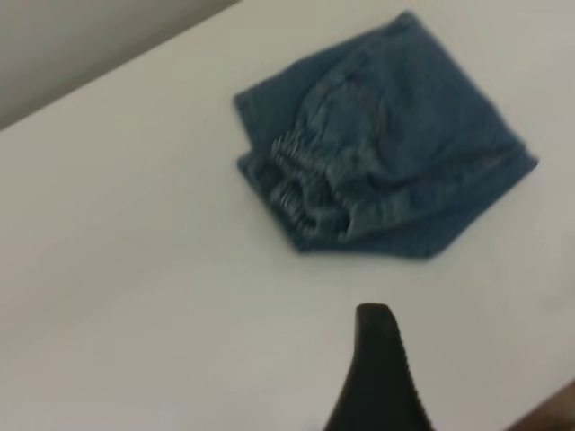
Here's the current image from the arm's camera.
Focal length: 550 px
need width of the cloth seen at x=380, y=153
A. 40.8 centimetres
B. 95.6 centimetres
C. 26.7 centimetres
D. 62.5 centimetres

C

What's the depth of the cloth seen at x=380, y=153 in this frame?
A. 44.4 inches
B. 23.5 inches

B

